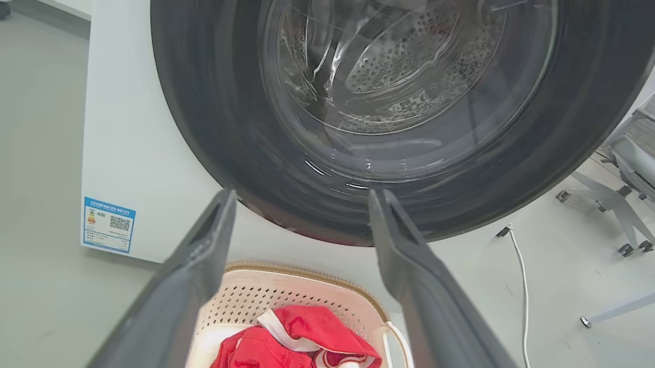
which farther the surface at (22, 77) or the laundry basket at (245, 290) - the surface at (22, 77)
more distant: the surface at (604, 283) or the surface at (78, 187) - the surface at (604, 283)
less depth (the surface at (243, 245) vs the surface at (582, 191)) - the surface at (243, 245)
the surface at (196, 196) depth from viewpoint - 0.443 meters
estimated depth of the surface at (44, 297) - 0.453 meters
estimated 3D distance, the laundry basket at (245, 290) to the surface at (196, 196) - 0.159 meters
